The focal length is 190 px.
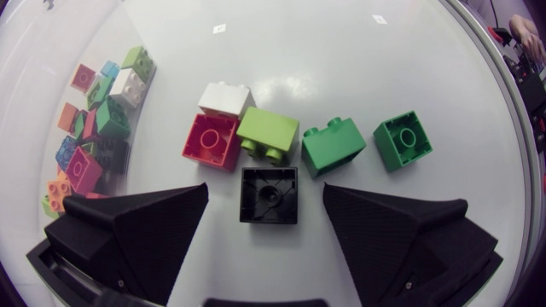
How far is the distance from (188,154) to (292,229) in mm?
84

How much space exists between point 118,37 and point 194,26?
0.115m

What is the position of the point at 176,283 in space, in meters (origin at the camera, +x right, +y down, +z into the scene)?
(-0.069, 0.113, 0.108)

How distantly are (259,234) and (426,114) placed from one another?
16.7 centimetres

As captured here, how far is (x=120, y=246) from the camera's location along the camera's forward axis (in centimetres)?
3.6

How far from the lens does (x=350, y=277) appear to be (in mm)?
95

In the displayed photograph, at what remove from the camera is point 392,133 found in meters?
0.114

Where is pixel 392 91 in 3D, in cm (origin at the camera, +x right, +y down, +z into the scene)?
(11.0, -4.1, 13.7)

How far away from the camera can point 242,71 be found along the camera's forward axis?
166mm

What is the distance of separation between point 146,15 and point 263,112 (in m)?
0.364

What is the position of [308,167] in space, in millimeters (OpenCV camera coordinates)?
(27, 18, 118)

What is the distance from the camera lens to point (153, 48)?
0.695 ft

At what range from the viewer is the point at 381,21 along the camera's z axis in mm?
170

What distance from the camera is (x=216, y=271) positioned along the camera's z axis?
110mm

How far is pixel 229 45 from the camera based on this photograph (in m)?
0.183

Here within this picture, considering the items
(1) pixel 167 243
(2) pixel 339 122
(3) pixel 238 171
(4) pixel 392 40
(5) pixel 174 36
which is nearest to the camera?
(1) pixel 167 243

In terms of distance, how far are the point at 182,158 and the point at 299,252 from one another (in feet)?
0.367

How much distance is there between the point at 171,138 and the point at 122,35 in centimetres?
11.4

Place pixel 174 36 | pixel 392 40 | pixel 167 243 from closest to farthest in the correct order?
pixel 167 243 < pixel 392 40 < pixel 174 36

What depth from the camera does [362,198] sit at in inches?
2.65

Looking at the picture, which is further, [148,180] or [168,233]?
[148,180]

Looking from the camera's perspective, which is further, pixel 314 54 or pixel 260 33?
pixel 260 33

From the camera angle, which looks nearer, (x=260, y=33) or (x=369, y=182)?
(x=369, y=182)
